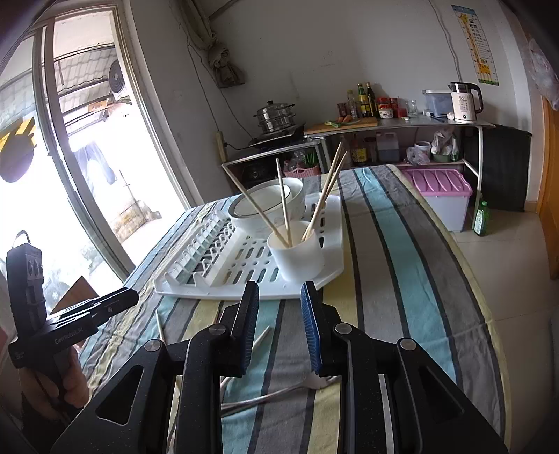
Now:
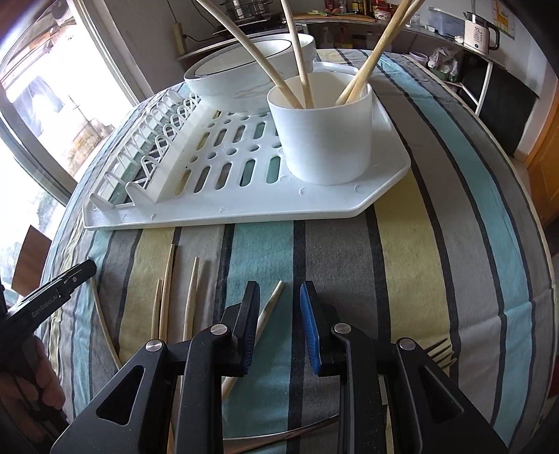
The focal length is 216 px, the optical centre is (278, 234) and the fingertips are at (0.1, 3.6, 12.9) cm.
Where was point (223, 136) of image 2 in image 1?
[251, 252]
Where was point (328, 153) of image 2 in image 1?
[295, 268]
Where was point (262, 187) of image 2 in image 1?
[267, 283]
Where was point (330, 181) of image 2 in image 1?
[299, 280]
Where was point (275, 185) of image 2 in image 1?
[273, 283]
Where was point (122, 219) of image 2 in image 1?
[186, 292]
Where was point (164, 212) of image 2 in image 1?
[214, 292]
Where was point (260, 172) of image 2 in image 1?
[267, 275]
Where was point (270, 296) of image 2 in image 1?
[262, 333]
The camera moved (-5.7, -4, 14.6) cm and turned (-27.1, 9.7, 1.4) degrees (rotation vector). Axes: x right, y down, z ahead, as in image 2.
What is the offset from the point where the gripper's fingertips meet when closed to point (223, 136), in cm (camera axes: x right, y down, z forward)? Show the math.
Match in image 1: (251, 252)
Lens distortion: too large to triangulate
Depth by eye ≈ 21.6 cm
Right of the camera ≈ -6.1 cm
Down from the camera ≈ -10.9 cm
From the fingertips = (right, down, depth) − fingertips = (-6.1, -10.9, 21.6) − (0.1, 3.6, 12.9) = (-6.2, -14.5, 8.7) cm
Would the fingertips close on that exact spot? no
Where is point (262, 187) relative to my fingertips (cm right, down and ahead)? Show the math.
Match in image 1: (267, 283)
Lens distortion: small
Without the rotation = (267, 283) rotated by (27.1, -9.7, -1.4) degrees = (229, 179)
Shift in x = 229 − 262 = -33 px
Pixels from centre = 229 − 278 = -49 px
Depth = (focal length × move right − pixels from centre × move ahead) ÷ shift = (216 × (-5.7) − (-49) × 14.6) ÷ (-33) = (-1231.2 − (-715.4)) ÷ (-33) = -515.8 ÷ (-33) = 15.6 cm
Right of the camera = (x − centre x) × depth ÷ focal length = (262 − 278) × 15.6 ÷ 216 = -1.2 cm
Down from the camera = (y − centre y) × depth ÷ focal length = (187 − 234) × 15.6 ÷ 216 = -3.4 cm
From the fingertips = (right, down, depth) − fingertips = (-1.2, -3.4, 15.6) − (0.1, 3.6, 12.9) = (-1.3, -7.0, 2.7) cm
Would the fingertips close on that exact spot? no
